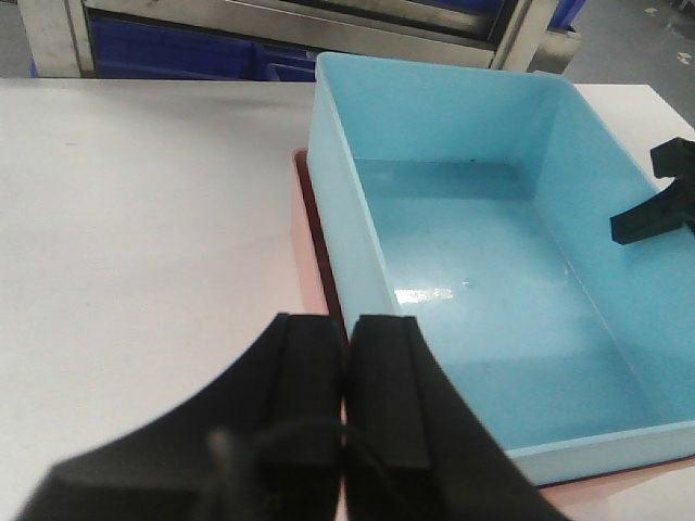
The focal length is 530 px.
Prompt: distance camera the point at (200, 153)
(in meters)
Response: Roughly 0.617m.

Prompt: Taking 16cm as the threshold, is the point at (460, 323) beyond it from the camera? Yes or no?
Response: yes

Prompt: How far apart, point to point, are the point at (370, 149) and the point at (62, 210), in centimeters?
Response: Looks like 31.3cm.

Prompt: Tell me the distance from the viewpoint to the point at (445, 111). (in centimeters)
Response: About 44.3cm.

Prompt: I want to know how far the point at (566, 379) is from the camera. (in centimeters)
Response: It's about 37.7cm away.

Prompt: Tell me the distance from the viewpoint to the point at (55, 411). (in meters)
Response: Close to 0.399m.

